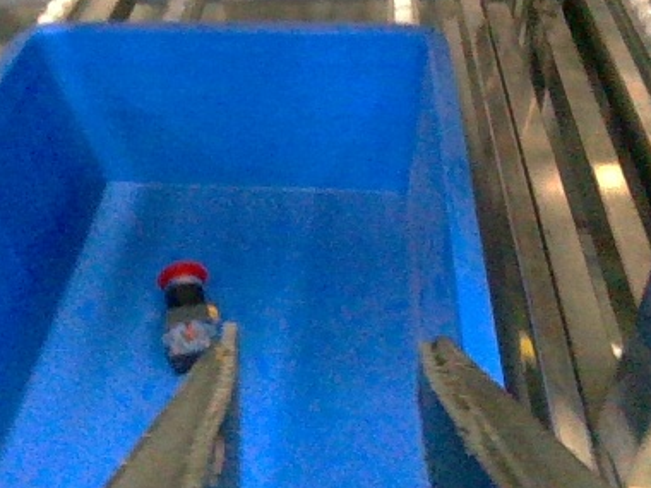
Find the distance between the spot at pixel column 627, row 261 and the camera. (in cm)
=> 56.1 cm
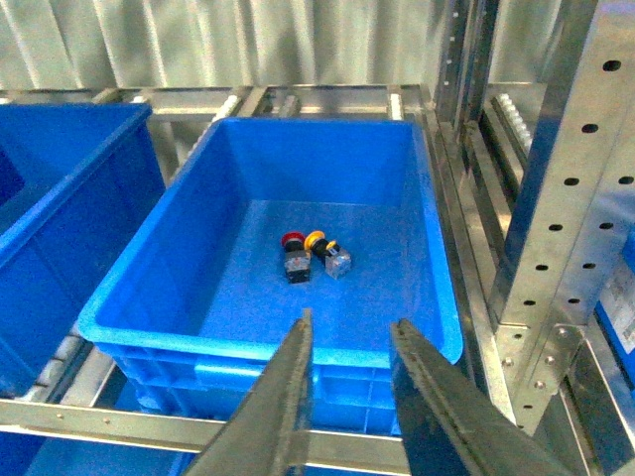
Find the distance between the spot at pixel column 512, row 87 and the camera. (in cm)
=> 111.7 cm
